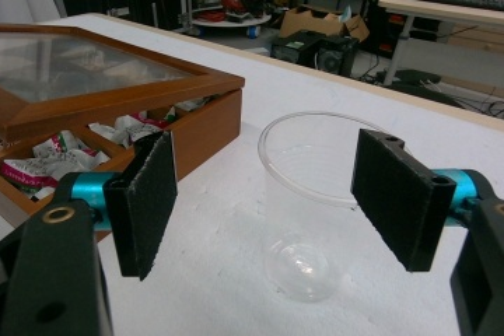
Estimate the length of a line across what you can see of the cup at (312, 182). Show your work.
Actual size: about 10.7 cm
Edges: (294, 298), (323, 113)
Size in the image = sqrt((323 - 294)^2 + (298 - 113)^2) = 187 px
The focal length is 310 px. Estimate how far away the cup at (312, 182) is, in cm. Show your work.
Depth = focal length * actual size / size in the image = 310 * 10.7 / 187 = 17.7 cm
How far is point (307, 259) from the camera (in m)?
0.149
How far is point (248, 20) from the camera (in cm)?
280.2
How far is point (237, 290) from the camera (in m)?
0.182
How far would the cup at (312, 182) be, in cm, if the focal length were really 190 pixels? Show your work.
Depth = focal length * actual size / size in the image = 190 * 10.7 / 187 = 10.9 cm
